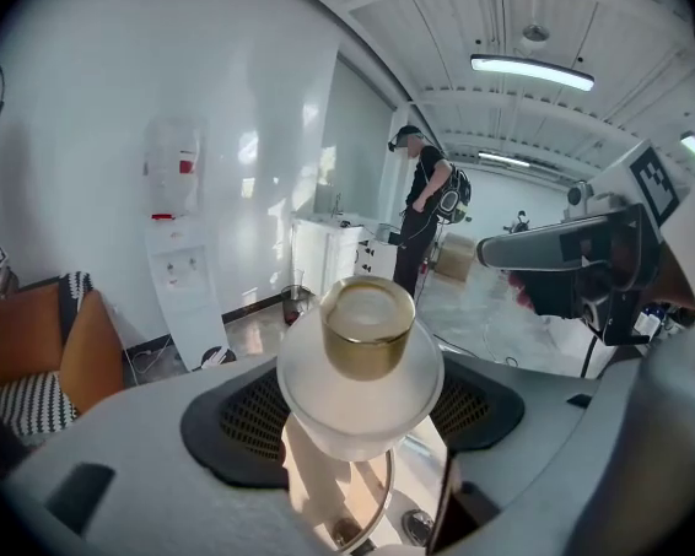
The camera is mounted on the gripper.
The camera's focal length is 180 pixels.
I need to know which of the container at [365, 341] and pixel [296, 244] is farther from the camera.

pixel [296, 244]

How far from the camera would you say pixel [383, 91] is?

~1.79 m

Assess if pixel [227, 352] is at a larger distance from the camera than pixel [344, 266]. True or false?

false

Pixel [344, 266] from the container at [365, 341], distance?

~1.44 m

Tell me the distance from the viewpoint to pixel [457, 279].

~2.86 m

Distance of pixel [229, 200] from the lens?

~1.02 m

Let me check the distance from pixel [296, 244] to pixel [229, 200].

~0.65 m

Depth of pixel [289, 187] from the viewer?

~1.33 m

